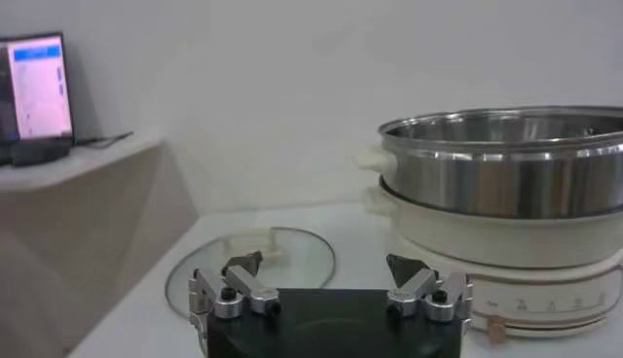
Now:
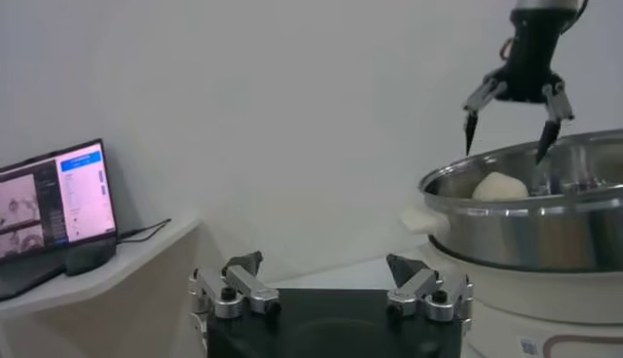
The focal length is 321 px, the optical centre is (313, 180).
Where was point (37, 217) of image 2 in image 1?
out of view
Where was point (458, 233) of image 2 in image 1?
[405, 174]
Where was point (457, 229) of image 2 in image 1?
[404, 169]
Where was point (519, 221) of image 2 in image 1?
[462, 165]
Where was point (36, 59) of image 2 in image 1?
out of view
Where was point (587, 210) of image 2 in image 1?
[521, 160]
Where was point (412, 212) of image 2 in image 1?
[369, 150]
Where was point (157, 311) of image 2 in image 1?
[111, 224]
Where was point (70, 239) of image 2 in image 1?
[22, 136]
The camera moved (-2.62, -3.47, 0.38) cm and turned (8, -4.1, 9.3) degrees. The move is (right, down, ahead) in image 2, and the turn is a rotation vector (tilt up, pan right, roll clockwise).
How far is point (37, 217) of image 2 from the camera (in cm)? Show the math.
In image 1: out of view, so can't triangulate
Estimated depth ≈ 79.8 cm
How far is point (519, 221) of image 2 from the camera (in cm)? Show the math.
In image 1: (462, 165)
Lens distortion: small
With the camera's turn undone = (462, 165) rotated by (-8, 4.1, -9.3) degrees = (490, 183)
Shift in y = 183 - 221 = -38 px
Pixels from centre = 183 - 180 = 3 px
Depth = (focal length · move down - pixels from centre · move ahead) / shift = (321 · (-3.47) - 3 · 0.38) / (-38) = (-1113.87 - 1.14) / (-38) = -1115.01 / (-38) = 29.3 cm
